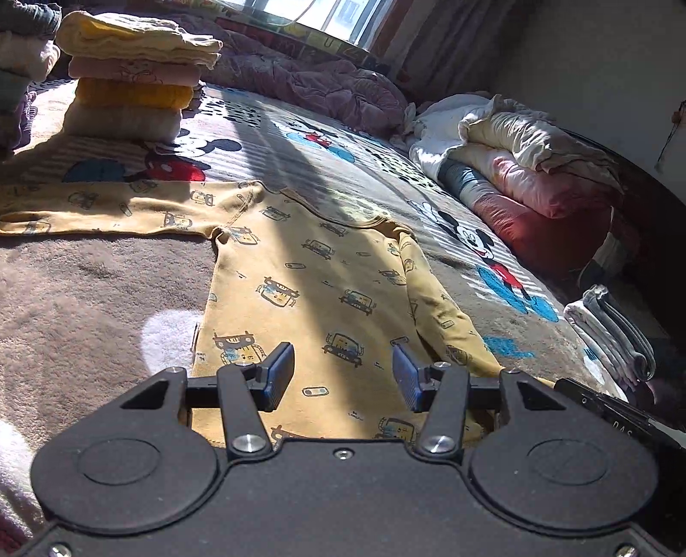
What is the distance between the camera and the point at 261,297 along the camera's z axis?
0.788 feet

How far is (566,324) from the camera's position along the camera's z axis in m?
0.528

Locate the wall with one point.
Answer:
(600, 52)

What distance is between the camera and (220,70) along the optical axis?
1090mm

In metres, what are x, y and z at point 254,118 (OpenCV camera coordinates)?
(-0.239, -0.415, 0.746)

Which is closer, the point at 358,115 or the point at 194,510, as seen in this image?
the point at 194,510

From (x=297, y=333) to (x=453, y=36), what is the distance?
2.033 meters

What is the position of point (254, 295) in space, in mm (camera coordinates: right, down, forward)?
(-69, 15, 239)

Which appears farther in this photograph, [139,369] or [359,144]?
[359,144]

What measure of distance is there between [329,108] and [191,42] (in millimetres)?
1112

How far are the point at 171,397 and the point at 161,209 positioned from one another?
0.819 ft

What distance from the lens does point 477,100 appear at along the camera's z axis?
3.671ft

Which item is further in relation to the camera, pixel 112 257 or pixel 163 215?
pixel 163 215

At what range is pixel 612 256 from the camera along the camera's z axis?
2.157 feet

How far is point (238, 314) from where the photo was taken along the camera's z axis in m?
0.216

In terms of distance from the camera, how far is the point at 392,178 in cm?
79.1

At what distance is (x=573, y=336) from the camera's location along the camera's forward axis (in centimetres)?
49.8

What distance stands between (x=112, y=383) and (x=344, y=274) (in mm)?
233
